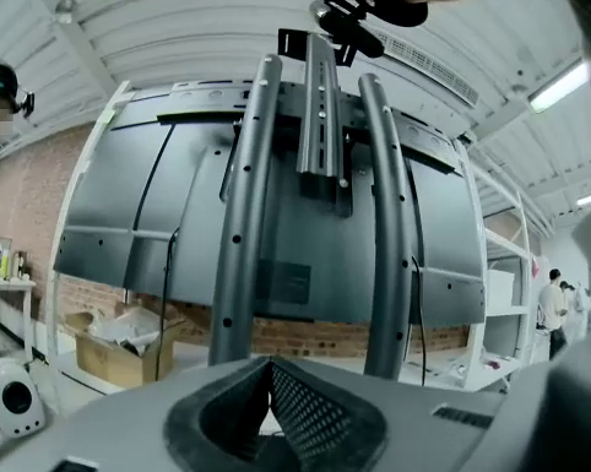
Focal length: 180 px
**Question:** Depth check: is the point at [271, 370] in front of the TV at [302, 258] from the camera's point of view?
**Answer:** Yep.

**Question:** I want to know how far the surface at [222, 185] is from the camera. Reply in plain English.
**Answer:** The distance between the lens and the surface at [222, 185] is 12.4 inches.

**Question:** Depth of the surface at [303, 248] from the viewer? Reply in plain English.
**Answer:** The photo places the surface at [303, 248] at a depth of 11.8 inches.

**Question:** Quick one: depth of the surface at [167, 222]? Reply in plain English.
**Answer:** Measured from the camera, the surface at [167, 222] is 12.2 inches away.

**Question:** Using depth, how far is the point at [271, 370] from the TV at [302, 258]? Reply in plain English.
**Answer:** The vector from the point at [271, 370] to the TV at [302, 258] has a length of 8.2 inches.

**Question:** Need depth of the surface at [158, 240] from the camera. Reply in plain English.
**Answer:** The range from the camera to the surface at [158, 240] is 11.2 inches.

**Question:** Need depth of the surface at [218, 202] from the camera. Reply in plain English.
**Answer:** The distance from the camera to the surface at [218, 202] is 12.0 inches.

